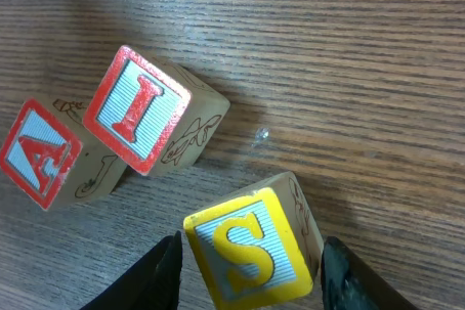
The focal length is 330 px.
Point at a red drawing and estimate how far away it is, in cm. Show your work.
Position in the image: (192, 137)
Edge pixels: (169, 162), (216, 115)
Apparent span = sqrt((216 - 169)^2 + (162 - 115)^2) = 66 px
Real span ≈ 2.2 cm
Distance = focal length * real span / apparent span = 330 * 2.2 / 66 = 11.0 cm
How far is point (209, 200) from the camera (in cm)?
12.5
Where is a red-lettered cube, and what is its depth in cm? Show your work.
Position in the image: (55, 161)
Edge pixels: (19, 114), (101, 195)
Apparent span = sqrt((101 - 19)^2 + (195 - 114)^2) = 115 px
Real span ≈ 4.1 cm
Distance = focal length * real span / apparent span = 330 * 4.1 / 115 = 11.8 cm
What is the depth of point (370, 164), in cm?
10.8
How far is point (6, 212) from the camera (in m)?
0.157
